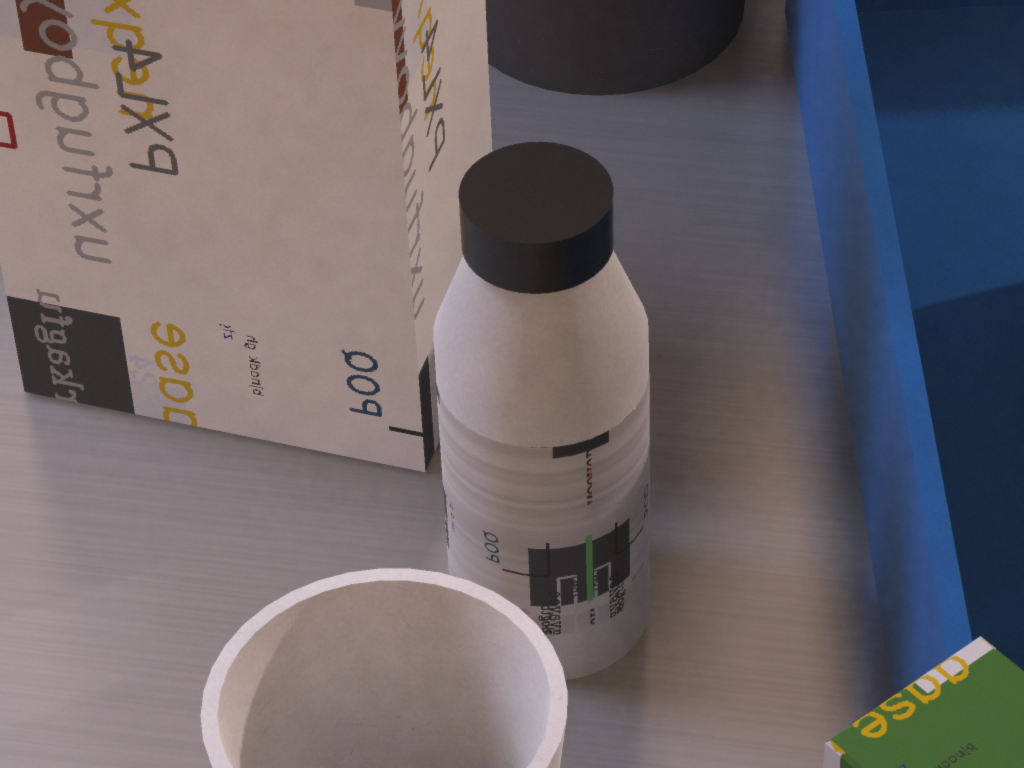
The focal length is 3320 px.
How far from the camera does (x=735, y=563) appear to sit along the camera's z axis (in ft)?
2.398

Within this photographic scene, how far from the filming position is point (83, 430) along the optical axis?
76.7 centimetres

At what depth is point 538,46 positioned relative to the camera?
0.842 metres

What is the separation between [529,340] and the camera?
645 mm

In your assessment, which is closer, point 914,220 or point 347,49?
point 347,49

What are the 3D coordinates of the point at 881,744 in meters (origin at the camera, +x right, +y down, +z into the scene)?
(0.063, 0.062, 0.569)

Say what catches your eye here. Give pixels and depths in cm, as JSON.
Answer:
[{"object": "bottle", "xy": [547, 404], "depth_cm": 65.0}]

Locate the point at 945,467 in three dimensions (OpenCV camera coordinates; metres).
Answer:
(0.097, 0.019, 0.746)

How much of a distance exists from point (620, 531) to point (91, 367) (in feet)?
0.480

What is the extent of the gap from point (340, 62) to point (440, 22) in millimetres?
31

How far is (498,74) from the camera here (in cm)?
85.6

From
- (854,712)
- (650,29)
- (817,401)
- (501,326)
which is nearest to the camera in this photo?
(501,326)

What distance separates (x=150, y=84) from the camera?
695mm

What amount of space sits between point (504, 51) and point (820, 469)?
16.1 centimetres

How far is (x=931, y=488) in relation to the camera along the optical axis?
0.642 m

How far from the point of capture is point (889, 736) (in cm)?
57.0

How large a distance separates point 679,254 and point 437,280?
0.302 ft

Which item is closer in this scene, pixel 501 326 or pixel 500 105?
pixel 501 326
